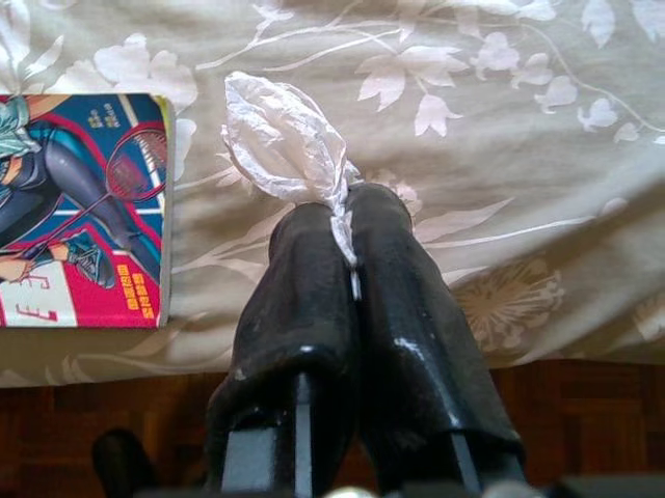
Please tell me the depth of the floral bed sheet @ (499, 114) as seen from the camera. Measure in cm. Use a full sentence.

The camera sees the floral bed sheet @ (499, 114) at a depth of 27.5 cm.

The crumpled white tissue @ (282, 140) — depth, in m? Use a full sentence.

From the lens, the crumpled white tissue @ (282, 140) is about 0.092 m away.

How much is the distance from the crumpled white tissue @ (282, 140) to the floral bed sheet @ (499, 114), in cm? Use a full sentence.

A string stretched from the crumpled white tissue @ (282, 140) to the floral bed sheet @ (499, 114) would measure 22.9 cm.

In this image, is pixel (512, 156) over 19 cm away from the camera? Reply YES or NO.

YES

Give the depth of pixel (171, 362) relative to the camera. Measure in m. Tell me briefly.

Pixel (171, 362) has a depth from the camera of 0.284 m.

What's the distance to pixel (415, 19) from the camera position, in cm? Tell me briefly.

Measured from the camera, pixel (415, 19) is 28.4 cm away.

